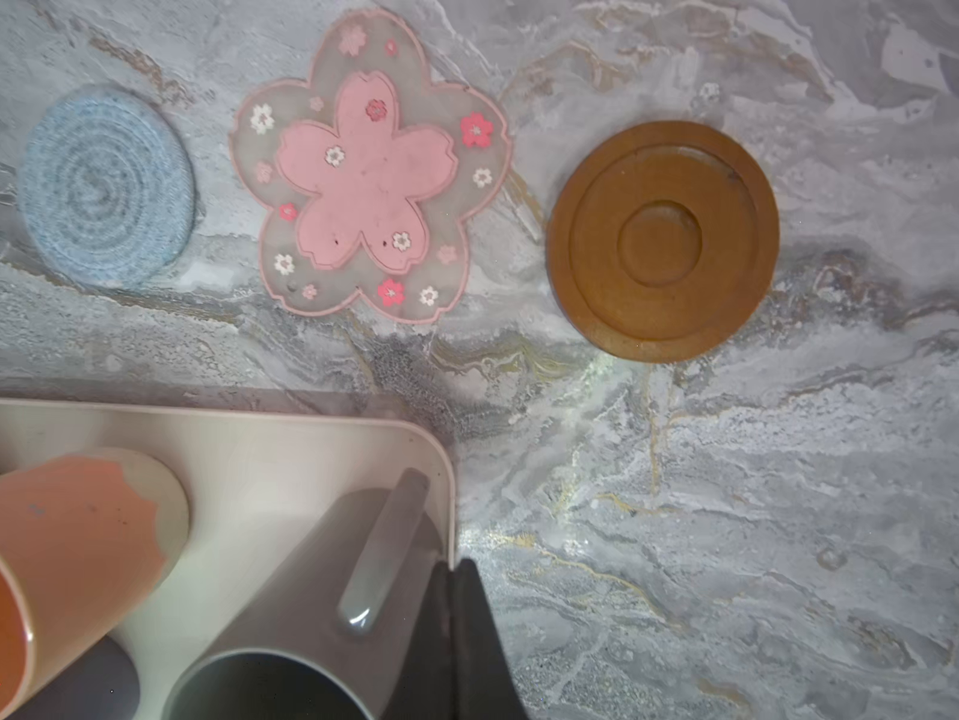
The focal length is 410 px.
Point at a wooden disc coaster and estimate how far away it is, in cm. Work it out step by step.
Position in the image: (662, 241)
Edges: (583, 161), (744, 322)
Span in the image = √((744 − 583)² + (322 − 161)²) = 228 px
Real span ≈ 10.9 cm
Distance from the camera = focal length × real span ÷ span in the image = 410 × 10.9 ÷ 228 = 19.6 cm
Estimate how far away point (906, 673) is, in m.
0.22
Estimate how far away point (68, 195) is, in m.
0.24
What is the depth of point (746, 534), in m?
0.22
